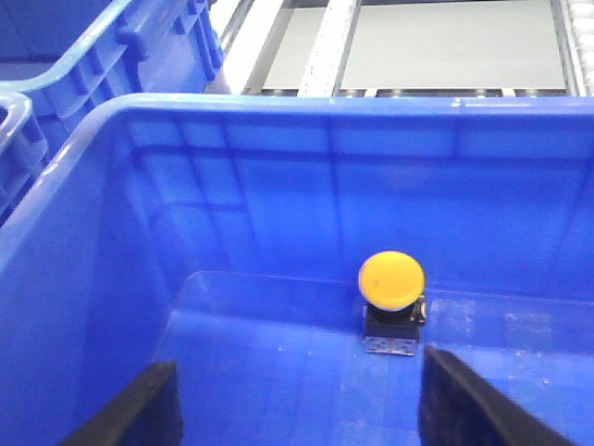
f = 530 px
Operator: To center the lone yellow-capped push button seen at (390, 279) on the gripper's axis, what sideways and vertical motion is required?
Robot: The sideways and vertical offset from the gripper's axis to the lone yellow-capped push button seen at (390, 279) is 5.6 cm to the right and 5.1 cm down.
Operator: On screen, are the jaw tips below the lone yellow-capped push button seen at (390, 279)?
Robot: Yes.
